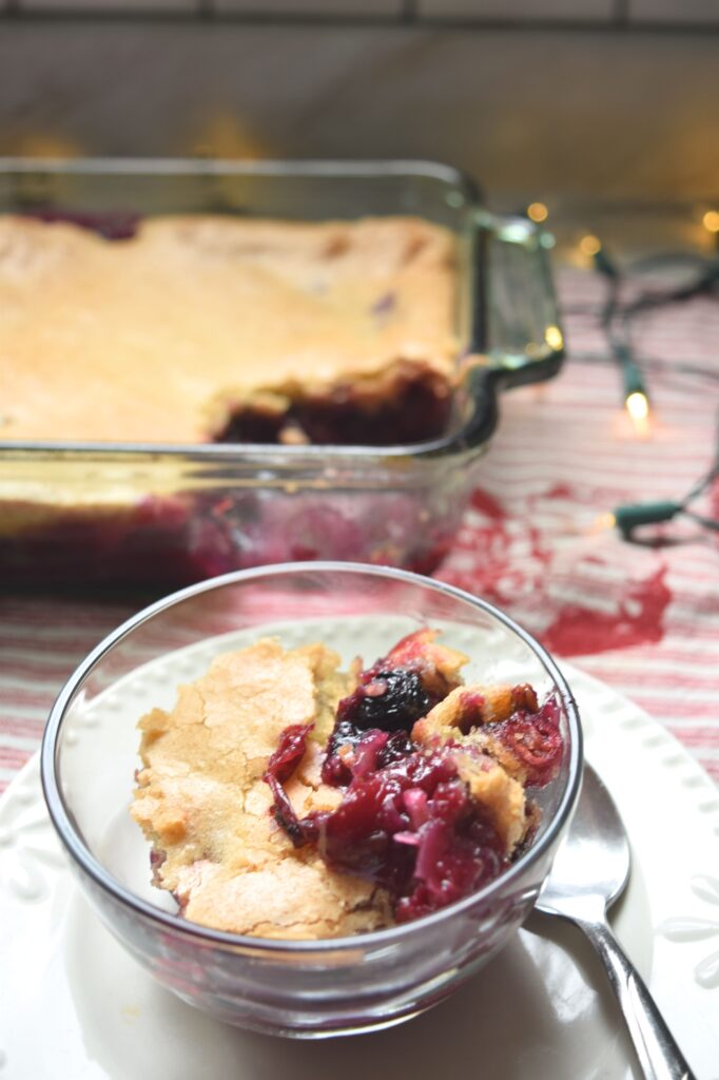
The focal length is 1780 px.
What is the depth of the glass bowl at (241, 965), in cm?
44.0
